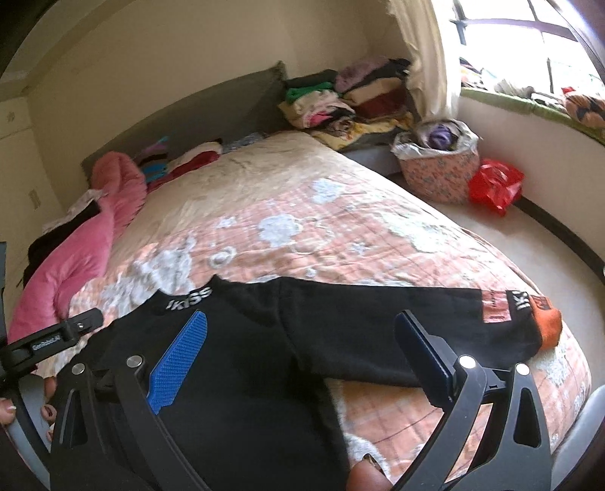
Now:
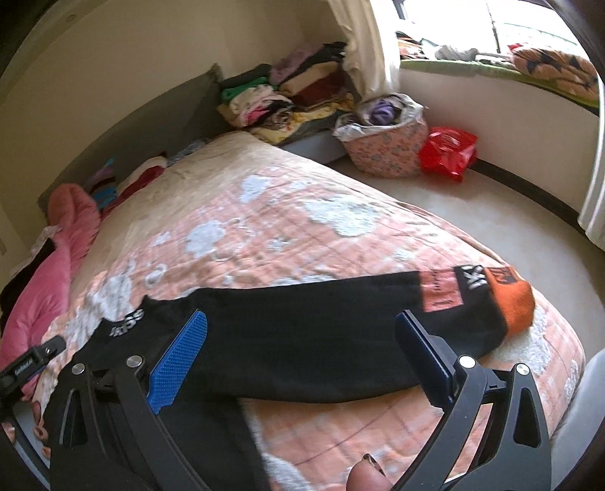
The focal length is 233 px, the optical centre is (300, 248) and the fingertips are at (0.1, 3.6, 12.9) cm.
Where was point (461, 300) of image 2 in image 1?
[510, 317]
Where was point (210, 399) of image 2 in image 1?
[298, 381]
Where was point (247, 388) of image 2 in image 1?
[330, 372]
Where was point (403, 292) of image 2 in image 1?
[468, 304]
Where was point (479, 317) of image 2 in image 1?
[521, 332]
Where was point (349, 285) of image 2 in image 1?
[428, 292]
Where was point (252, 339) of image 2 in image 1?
[341, 329]
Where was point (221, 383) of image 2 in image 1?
[305, 365]
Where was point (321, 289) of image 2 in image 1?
[404, 292]
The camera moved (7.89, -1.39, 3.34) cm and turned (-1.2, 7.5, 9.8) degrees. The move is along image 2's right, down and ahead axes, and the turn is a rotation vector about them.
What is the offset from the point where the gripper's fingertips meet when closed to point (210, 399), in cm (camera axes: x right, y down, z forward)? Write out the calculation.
Match in image 1: (298, 381)
Lens distortion: too large to triangulate
Depth ≈ 17.2 cm
Right of the camera ≈ -8.5 cm
Down from the camera ≈ 14.3 cm
Offset = (right, down, depth) − fingertips = (-8.5, 14.3, 17.2) − (0.1, 3.6, 12.9) = (-8.6, 10.7, 4.3) cm
Between the fingers? no
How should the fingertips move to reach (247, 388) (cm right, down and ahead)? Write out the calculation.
Match in image 1: (330, 372)
Lens distortion: too large to triangulate
Depth ≈ 17.0 cm
Right of the camera ≈ -4.6 cm
Down from the camera ≈ 12.0 cm
Offset = (right, down, depth) − fingertips = (-4.6, 12.0, 17.0) − (0.1, 3.6, 12.9) = (-4.7, 8.4, 4.1) cm
Between the fingers? no
